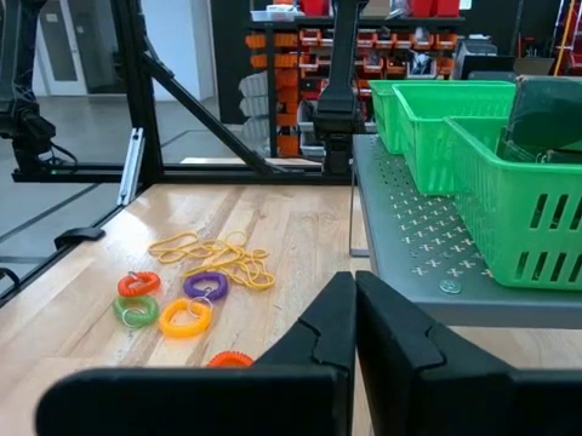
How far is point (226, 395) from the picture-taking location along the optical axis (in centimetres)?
3.5

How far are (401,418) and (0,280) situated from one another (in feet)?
1.72

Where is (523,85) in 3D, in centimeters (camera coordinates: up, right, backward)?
(5.3, 9.3, -15.1)

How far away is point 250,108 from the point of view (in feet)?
9.80

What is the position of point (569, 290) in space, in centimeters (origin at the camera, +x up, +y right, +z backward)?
(-3.0, 11.5, -15.5)

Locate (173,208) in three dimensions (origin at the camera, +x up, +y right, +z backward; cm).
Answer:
(1.5, -19.3, -66.1)

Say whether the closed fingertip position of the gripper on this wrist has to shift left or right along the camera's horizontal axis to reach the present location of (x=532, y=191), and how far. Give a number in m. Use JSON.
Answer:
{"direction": "right", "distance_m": 0.070}

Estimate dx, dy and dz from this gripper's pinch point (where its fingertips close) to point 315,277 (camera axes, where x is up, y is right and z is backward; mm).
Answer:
(-52, 13, -351)

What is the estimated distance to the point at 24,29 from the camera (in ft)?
2.40

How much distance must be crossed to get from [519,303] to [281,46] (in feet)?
9.30

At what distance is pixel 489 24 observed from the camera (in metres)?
4.11

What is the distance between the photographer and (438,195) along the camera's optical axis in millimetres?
263

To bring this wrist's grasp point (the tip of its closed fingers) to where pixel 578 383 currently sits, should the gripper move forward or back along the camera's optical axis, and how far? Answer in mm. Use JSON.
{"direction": "back", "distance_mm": 76}

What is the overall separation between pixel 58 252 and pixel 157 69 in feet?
1.18

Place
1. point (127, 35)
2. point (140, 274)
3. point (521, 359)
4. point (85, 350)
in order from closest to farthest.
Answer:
point (521, 359) < point (85, 350) < point (140, 274) < point (127, 35)

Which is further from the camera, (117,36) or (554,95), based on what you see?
(117,36)

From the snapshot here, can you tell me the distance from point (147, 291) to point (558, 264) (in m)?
0.38

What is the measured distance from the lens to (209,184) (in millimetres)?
766

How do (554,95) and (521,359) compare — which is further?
(521,359)

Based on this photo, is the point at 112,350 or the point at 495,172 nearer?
the point at 495,172

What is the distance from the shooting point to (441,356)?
6.0cm

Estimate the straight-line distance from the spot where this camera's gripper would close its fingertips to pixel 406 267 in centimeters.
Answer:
8.1

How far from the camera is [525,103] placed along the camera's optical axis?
15.2 cm

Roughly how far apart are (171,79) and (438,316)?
683 mm

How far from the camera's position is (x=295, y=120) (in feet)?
9.29

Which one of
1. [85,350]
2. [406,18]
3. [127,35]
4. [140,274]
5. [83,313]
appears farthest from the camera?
[406,18]

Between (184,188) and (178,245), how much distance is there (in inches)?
9.40
